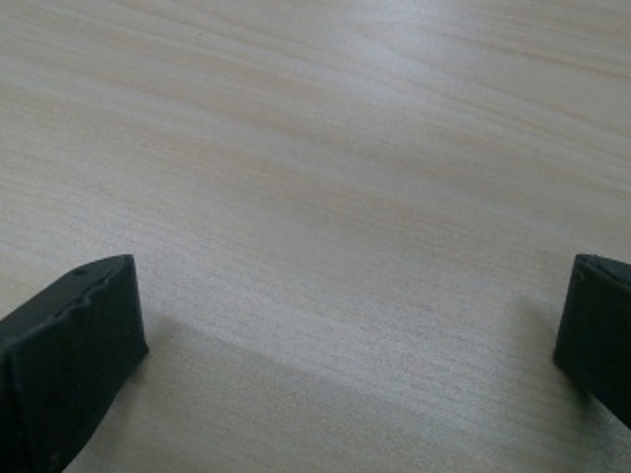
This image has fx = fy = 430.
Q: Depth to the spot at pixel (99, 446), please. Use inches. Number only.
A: 3.5
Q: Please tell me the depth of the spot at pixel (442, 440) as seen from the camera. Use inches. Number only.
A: 3.7
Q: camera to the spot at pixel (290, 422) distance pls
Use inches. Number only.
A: 3.8
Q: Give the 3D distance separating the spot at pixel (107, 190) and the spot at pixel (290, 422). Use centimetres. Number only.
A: 8.1
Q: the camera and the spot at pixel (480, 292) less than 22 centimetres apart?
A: yes
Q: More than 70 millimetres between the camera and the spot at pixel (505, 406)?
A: yes
